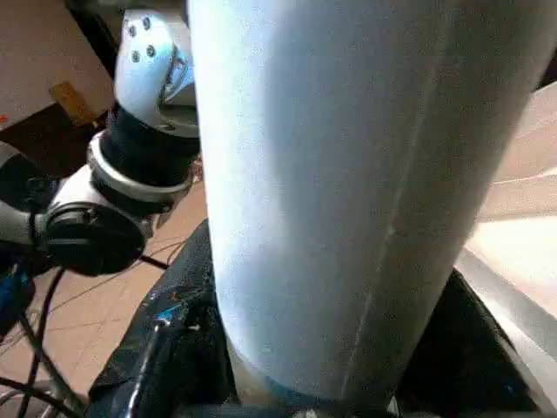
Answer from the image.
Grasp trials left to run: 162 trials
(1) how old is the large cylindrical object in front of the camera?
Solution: can't tell from a photo
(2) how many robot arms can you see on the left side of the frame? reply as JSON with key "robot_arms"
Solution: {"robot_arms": 1}
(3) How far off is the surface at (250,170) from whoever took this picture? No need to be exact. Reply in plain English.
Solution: The surface at (250,170) lies at roughly 48 mm from the camera.
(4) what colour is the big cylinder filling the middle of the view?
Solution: white to light grey
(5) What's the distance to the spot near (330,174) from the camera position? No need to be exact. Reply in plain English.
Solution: The spot near (330,174) sits 45 mm from the camera.
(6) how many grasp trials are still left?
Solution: There are 162 trials left to run.
